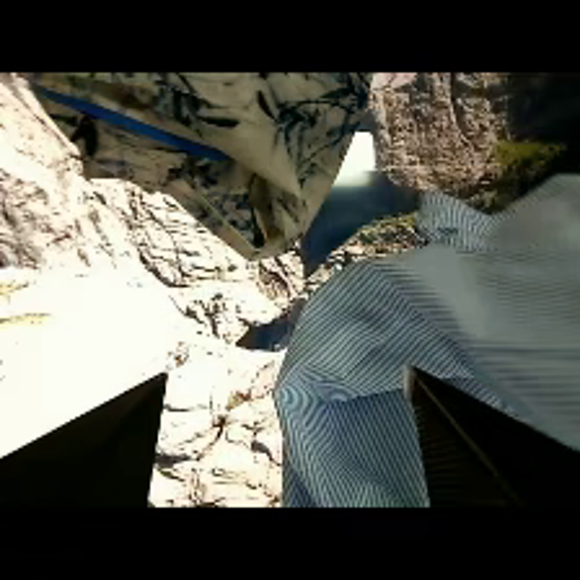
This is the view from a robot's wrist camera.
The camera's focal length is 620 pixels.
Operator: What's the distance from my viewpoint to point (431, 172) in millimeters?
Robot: Maybe 565 millimeters.
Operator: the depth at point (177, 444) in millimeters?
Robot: Roughly 463 millimeters from the viewpoint.
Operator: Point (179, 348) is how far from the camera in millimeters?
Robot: Its depth is about 470 millimeters.
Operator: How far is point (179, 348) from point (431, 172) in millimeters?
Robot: Roughly 279 millimeters.
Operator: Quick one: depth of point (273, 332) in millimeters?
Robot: Maybe 494 millimeters.
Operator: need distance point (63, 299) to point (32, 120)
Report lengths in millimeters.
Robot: Around 131 millimeters, point to point.
